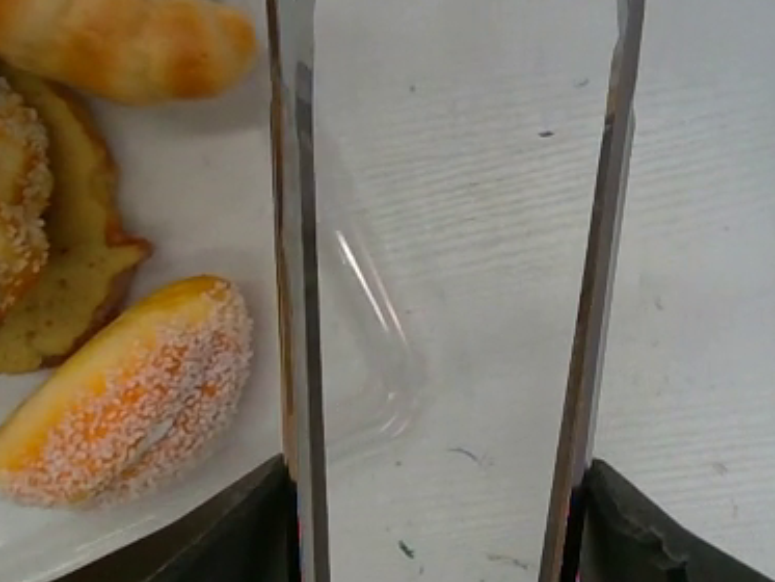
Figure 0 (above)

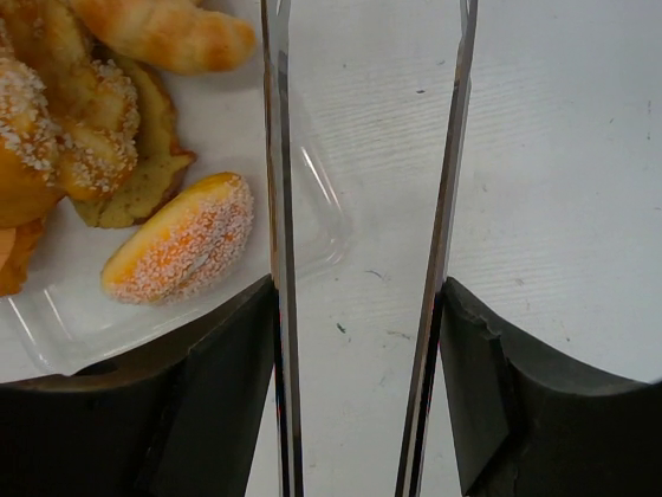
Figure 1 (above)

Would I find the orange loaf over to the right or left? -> left
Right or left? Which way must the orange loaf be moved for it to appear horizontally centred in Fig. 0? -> right
